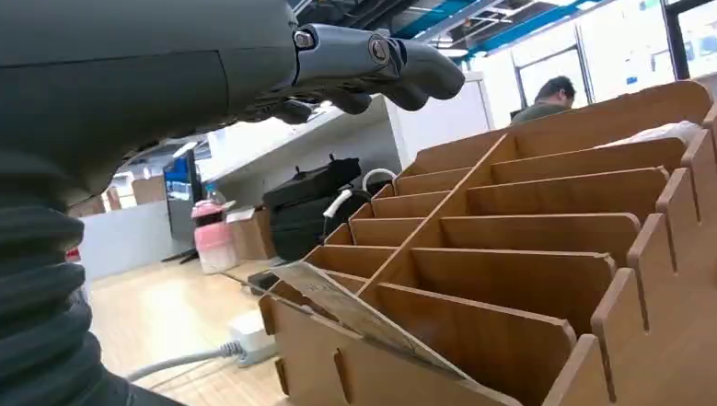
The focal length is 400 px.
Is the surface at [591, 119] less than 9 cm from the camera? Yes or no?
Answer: no
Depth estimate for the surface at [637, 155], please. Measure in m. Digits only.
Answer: 0.166
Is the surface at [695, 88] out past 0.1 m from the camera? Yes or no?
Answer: yes
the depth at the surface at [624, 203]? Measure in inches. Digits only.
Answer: 6.2
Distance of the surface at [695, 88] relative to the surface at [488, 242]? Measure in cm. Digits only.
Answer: 10.8
